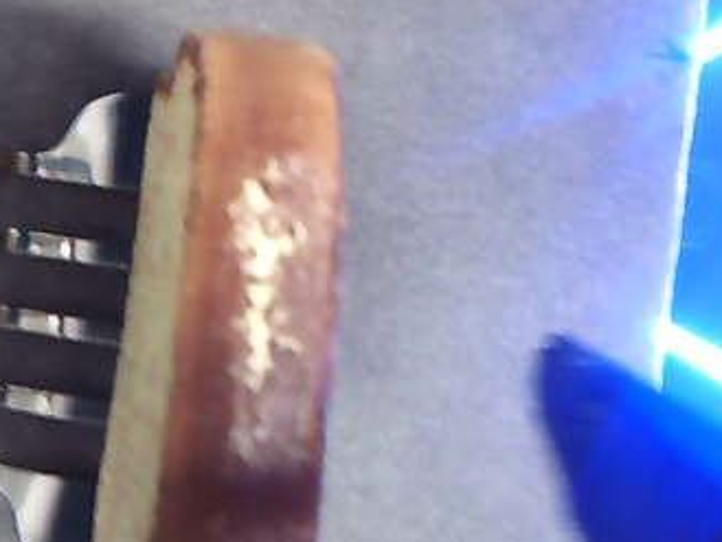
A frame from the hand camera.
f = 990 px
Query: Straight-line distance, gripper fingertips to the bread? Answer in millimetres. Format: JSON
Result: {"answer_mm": 36}
